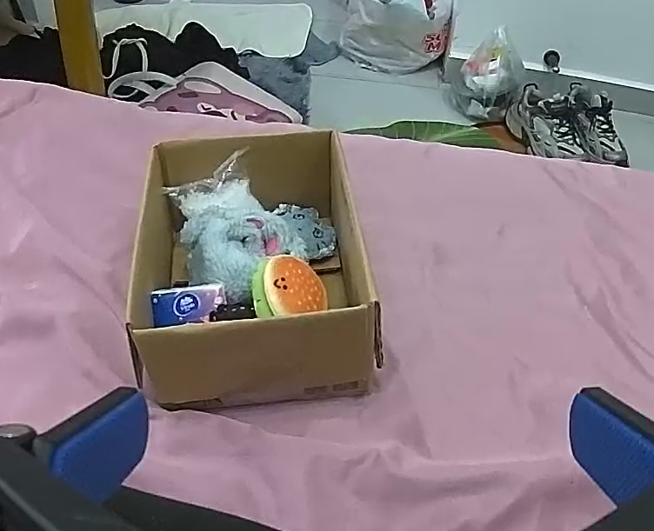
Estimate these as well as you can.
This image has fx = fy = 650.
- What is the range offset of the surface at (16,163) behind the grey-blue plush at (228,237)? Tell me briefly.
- About 13.6 cm.
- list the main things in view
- open carton, fluffy light blue toy, toy burger, blue and purple pack, pink sheet, sneakers, plastic bags, blue gripper pads
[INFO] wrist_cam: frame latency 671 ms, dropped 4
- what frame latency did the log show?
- 671 ms
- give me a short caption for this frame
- Box of soft toys on a pink sheet
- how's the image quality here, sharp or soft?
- A bit soft and grainy, but the main objects are still easy to make out.
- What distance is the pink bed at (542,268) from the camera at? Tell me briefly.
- Roughly 53.3 cm from the viewpoint.
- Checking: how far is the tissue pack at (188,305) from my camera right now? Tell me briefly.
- Looks like 42.2 cm.
